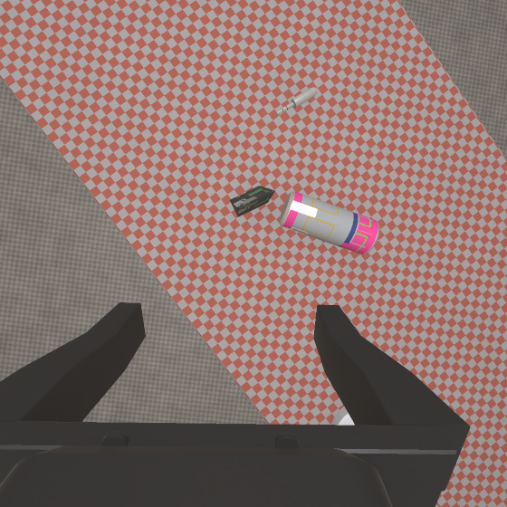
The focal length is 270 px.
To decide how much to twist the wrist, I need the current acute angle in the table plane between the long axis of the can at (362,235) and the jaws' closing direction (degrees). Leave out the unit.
18
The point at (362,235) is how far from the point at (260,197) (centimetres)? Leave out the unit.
15.2
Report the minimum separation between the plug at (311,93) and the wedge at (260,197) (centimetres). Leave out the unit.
10.8
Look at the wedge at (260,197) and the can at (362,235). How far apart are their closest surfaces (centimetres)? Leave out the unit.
2.4
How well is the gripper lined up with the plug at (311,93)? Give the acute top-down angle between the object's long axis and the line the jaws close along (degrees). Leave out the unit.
33
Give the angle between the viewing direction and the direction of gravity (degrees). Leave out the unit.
4
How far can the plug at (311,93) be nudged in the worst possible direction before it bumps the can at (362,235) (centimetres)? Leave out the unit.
12.1
